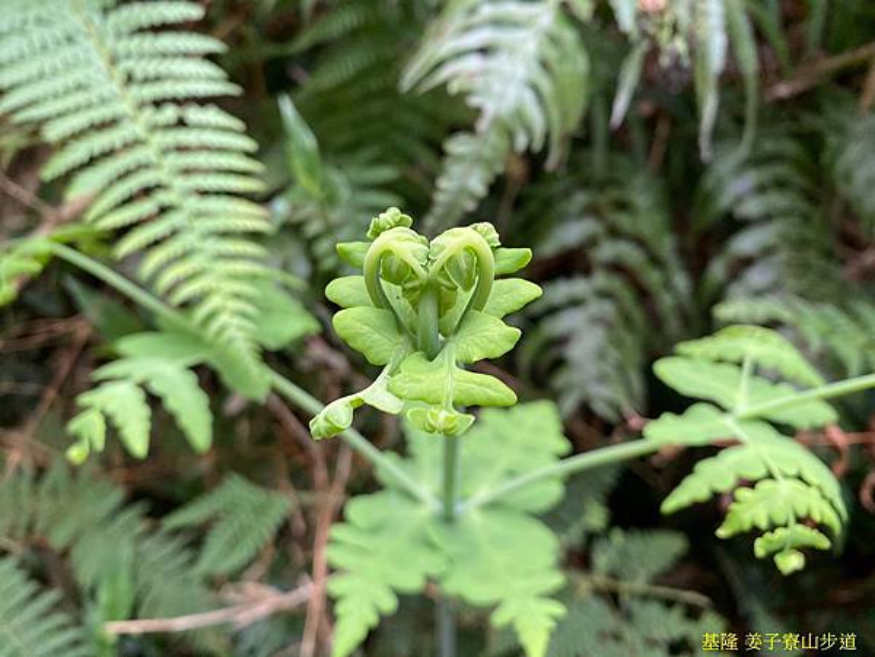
Operator: Between the green plant stem at column 276, row 377 and the spot at pixel column 502, row 540, how far is it? Measure in inches. Leave out the unit.
Robot: 4.2
Operator: Determine whether the green plant stem at column 276, row 377 is positioned at a distance of less than 26 in from the camera.
Robot: yes
Operator: Is the fern leaflet at column 756, row 437 less than 30 in away from where the picture was taken?
Robot: yes
Operator: The spot at pixel column 502, row 540 or the spot at pixel column 394, row 102: which one is farther away from the camera?
Robot: spot at pixel column 394, row 102
Operator: How far does the camera sit from the spot at pixel column 266, row 248? Measure in inches. Leave out the unit.
Robot: 22.7
